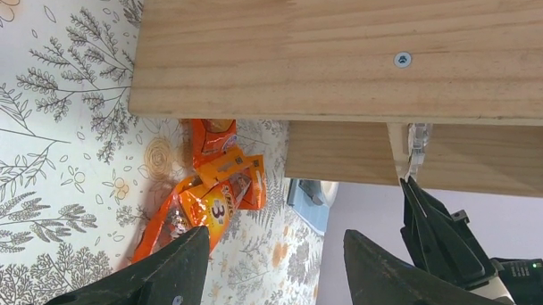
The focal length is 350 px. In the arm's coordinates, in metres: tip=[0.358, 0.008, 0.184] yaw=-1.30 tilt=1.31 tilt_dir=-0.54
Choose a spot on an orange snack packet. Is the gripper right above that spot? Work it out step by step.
Orange snack packet: pixel (215, 136)
Going straight down, the gripper lands at: (14, 208)
Gap right in the picture ≈ 0.185 m
Gap up in the picture ≈ 0.045 m
Picture right, in the arm's axes = (cos(yaw), sin(yaw)) = (cos(-1.30), sin(-1.30)) = (0.267, -0.964)
Picture up, in the arm's axes = (-sin(yaw), cos(yaw)) = (0.964, 0.267)
Move = gap right · picture right + gap up · picture up = 0.185 · (0.267, -0.964) + 0.045 · (0.964, 0.267) = (0.093, -0.166) m
Target = tip + move = (0.358, 0.008) + (0.093, -0.166) = (0.451, -0.158) m
Distance to move = √(0.093² + (-0.166)²) = 0.190 m
Lined up (within 0.02 m)? 0.190 ≥ 0.02, so no
